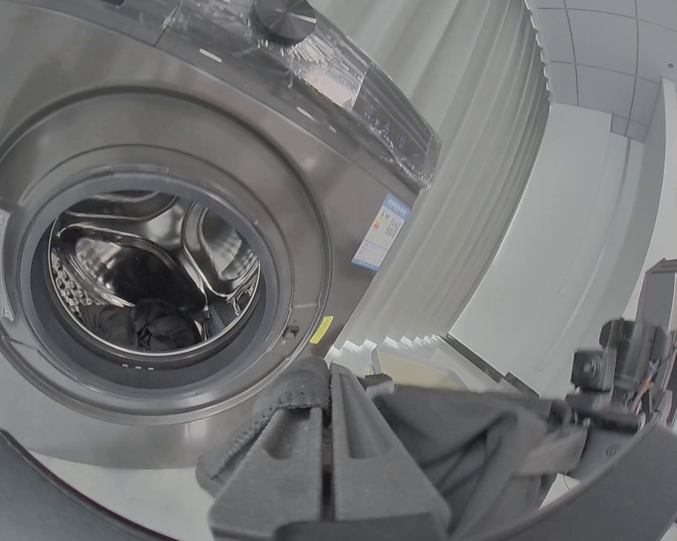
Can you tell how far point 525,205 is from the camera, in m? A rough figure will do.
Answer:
1.98 m
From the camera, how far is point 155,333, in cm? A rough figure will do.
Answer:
39 cm
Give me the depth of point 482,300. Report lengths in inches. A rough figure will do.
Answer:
87 in
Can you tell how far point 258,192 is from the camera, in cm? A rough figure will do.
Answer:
23 cm
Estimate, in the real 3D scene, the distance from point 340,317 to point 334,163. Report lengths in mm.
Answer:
240 mm
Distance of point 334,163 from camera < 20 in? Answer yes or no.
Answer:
yes
